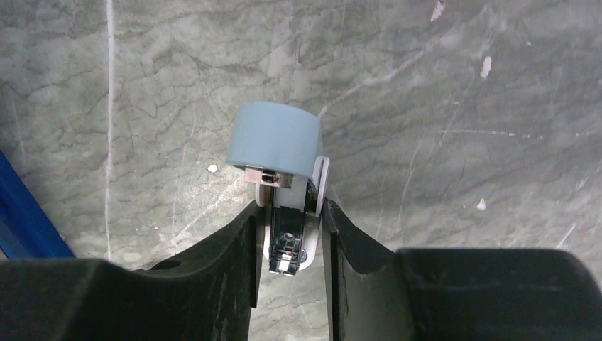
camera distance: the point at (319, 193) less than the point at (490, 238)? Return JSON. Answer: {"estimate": true}
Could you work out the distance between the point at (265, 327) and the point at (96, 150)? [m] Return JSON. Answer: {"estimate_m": 0.136}
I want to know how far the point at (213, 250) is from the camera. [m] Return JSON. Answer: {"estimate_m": 0.085}
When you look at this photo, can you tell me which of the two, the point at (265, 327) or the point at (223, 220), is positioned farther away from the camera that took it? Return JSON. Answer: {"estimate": "point at (265, 327)"}
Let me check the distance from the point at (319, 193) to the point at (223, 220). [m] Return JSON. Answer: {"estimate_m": 0.056}
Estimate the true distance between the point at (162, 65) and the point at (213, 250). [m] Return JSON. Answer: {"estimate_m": 0.088}
